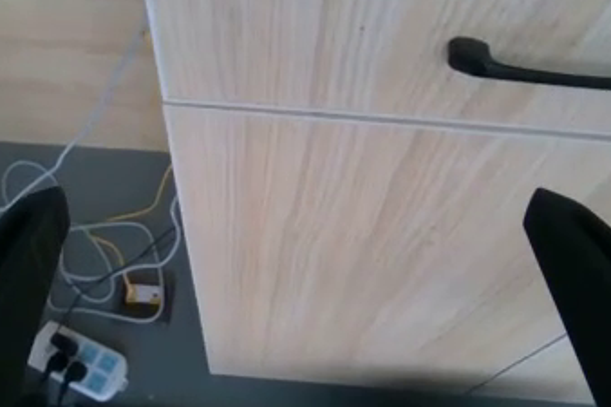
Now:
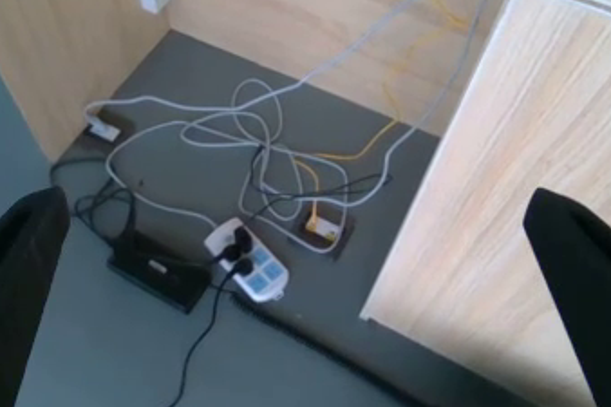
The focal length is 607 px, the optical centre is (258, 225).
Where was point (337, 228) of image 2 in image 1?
[158, 289]
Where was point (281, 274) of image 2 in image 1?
[117, 362]
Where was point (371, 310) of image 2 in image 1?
[215, 363]
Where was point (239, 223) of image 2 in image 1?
[55, 326]
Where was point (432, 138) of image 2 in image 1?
hidden
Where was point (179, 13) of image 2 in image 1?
out of view
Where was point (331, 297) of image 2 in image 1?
[178, 364]
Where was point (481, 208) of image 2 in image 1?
[259, 279]
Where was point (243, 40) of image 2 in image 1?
out of view
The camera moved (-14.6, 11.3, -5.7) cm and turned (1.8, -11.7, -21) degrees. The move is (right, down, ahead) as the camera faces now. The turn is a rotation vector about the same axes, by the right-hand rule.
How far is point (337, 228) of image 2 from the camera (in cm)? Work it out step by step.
Same point in image 1: (158, 289)
Lens distortion: small
Corrected for the turn = (158, 289) rotated by (-1.8, 11.7, 21) degrees = (261, 290)
Parallax in x = 261 − 337 = -76 px
Pixels from centre = 261 − 258 = 3 px
Depth = (focal length × move right − pixels from centre × move ahead) / parallax = (607 × (-14.6) − 3 × (-5.7)) / (-76) = (-8862.2 − (-17.1)) / (-76) = -8845.1 / (-76) = 116.4 cm
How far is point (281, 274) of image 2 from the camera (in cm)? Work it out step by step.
Same point in image 1: (117, 362)
Lens distortion: small
Corrected for the turn = (117, 362) rotated by (-1.8, 11.7, 21) degrees = (199, 341)
Parallax in x = 199 − 281 = -82 px
Pixels from centre = 199 − 258 = -59 px
Depth = (focal length × move right − pixels from centre × move ahead) / parallax = (607 × (-14.6) − (-59) × (-5.7)) / (-82) = (-8862.2 − 336.3) / (-82) = -9198.5 / (-82) = 112.2 cm
